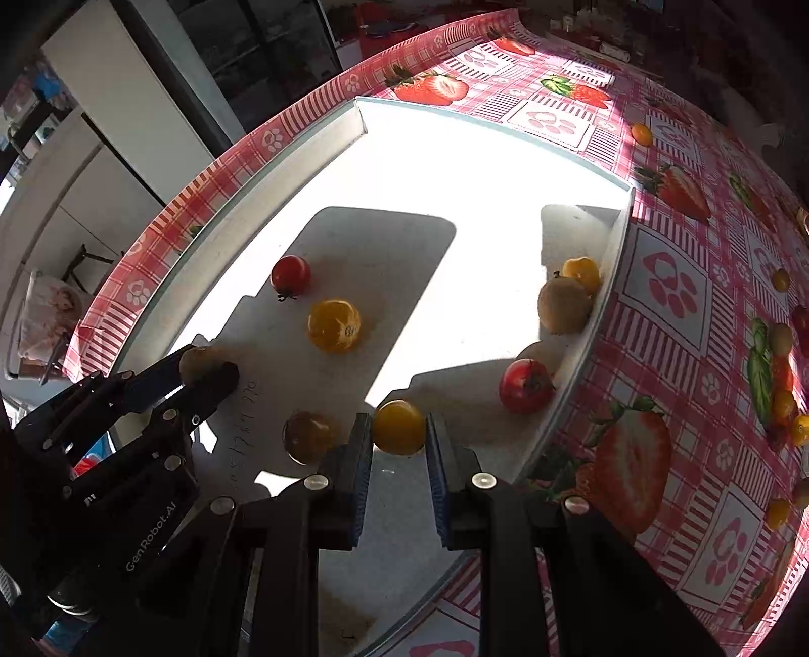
Operator: Not the length, the width: how wide is the yellow tomato at pixel (335,320), in millimetres? Number only.
Robot: 23
Operator: Quick one: depth of the yellow tomato at pixel (335,320), in millimetres? Number only.
Robot: 130
